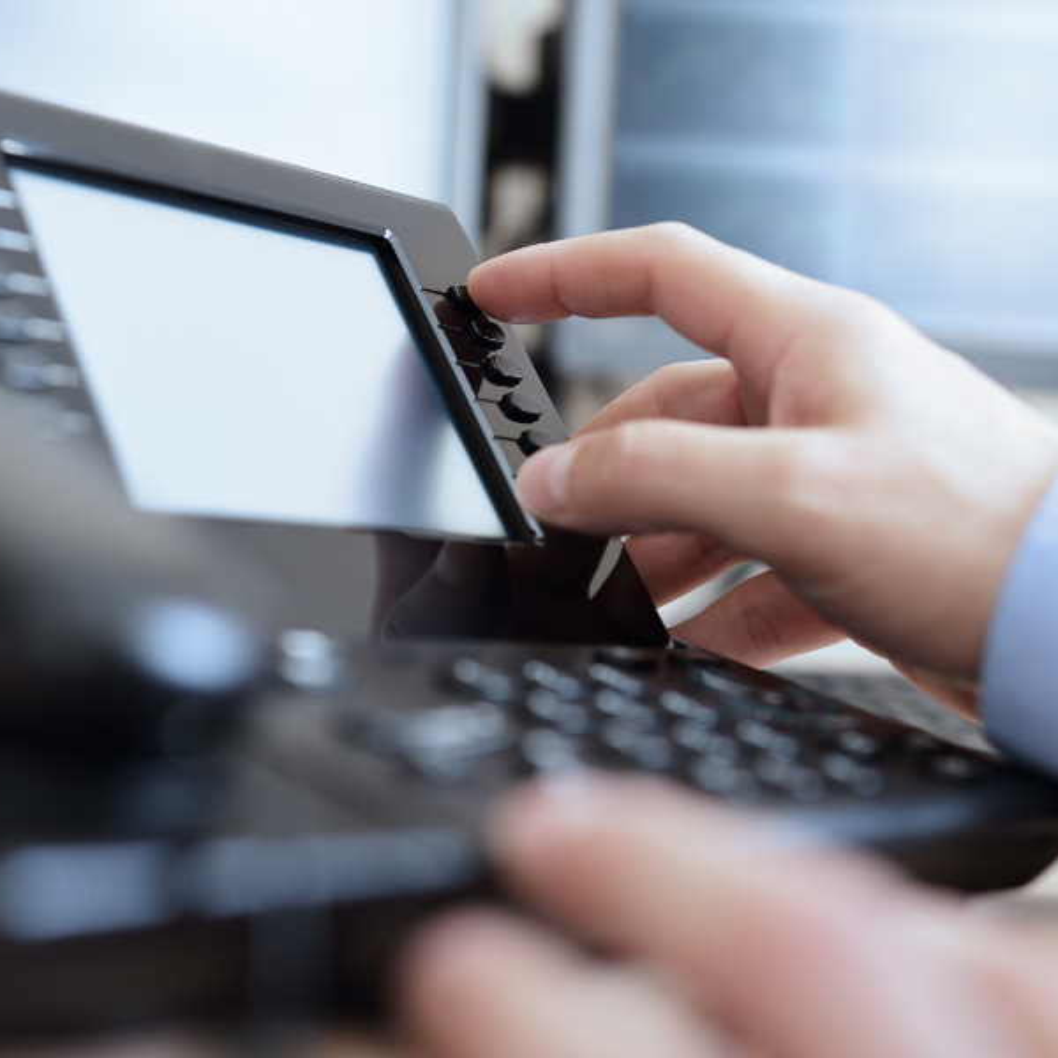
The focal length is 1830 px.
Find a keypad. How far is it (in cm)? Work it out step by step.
Position in the image: (656, 723)
Opposite edges: (351, 692), (991, 762)
Size in the image = √((991 - 351)² + (762 - 692)²) = 644 px
Actual size ≈ 12.4 cm
Depth = focal length · actual size / size in the image = 1830 · 12.4 / 644 = 35.2 cm
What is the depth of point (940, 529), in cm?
45.0
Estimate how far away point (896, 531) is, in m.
0.447
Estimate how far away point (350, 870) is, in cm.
26.7
